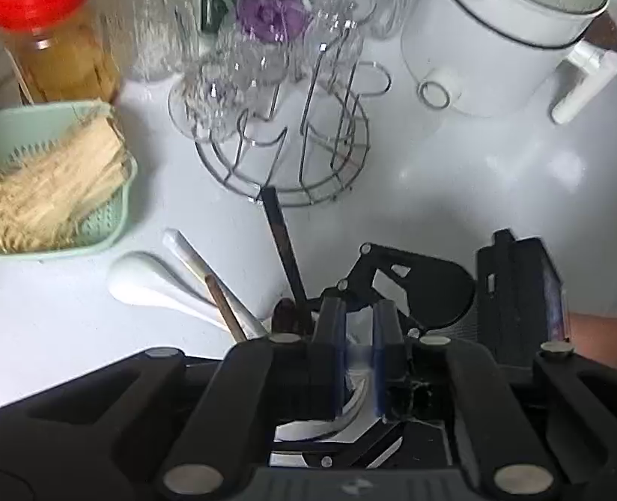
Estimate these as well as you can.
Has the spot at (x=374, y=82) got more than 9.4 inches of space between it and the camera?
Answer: yep
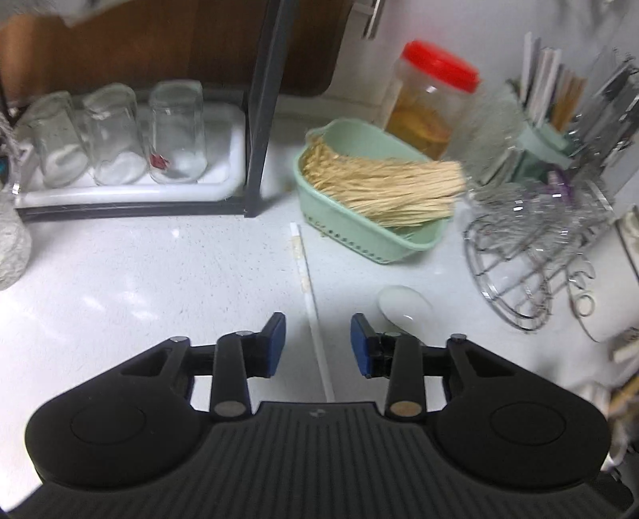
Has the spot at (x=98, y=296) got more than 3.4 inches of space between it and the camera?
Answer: yep
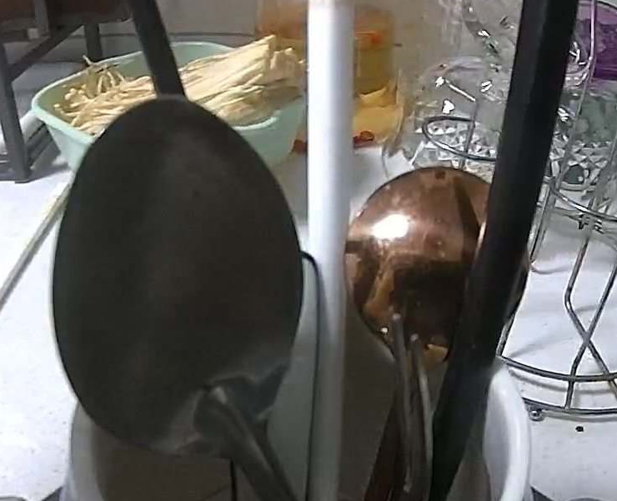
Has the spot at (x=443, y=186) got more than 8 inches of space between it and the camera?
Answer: nope
